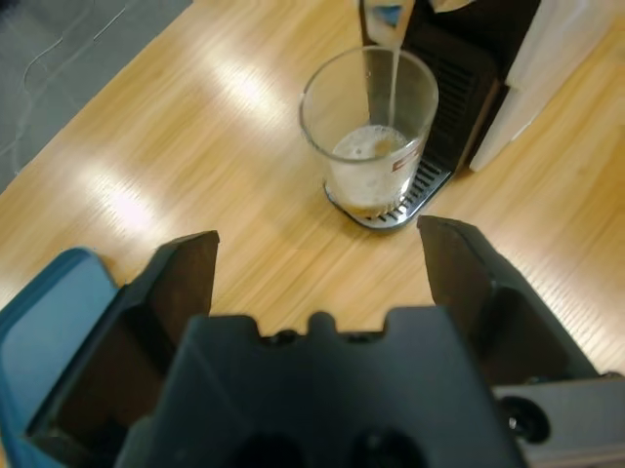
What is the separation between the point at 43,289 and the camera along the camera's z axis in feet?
0.96

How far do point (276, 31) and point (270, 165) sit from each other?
168 mm

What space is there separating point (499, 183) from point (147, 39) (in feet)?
6.46

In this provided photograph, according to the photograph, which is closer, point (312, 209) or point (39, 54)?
point (312, 209)

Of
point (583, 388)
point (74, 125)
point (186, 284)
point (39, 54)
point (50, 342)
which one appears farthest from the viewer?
point (39, 54)

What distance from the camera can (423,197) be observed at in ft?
0.71

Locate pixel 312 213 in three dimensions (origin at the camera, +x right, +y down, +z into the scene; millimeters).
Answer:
(-6, -36, 259)

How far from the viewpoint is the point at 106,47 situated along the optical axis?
5.162 ft

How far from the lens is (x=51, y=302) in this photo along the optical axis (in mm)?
289

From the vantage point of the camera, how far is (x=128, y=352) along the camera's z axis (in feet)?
0.24

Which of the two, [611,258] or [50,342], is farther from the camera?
[50,342]

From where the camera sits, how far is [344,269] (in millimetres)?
240

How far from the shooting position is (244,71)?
1.043ft

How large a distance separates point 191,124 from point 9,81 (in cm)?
251.6

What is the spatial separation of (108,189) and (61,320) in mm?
141

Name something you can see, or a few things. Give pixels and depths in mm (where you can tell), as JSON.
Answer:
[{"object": "metal drip grate", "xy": [418, 193], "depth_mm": 218}, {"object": "spout", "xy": [382, 18], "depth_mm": 119}, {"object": "clear glass tumbler", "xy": [371, 128]}]

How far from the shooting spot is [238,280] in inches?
10.11

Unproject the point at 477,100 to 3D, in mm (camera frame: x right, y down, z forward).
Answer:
(82, -79, 150)
